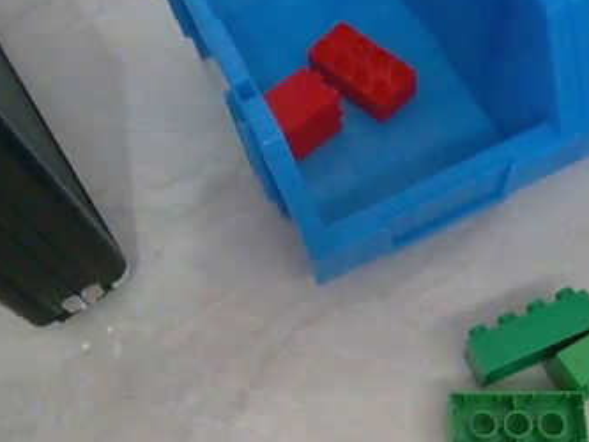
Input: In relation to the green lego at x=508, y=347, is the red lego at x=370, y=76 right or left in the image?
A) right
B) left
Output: B
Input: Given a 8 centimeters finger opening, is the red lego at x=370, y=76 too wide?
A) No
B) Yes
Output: A
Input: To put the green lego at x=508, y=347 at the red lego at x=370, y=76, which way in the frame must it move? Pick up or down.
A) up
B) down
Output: A
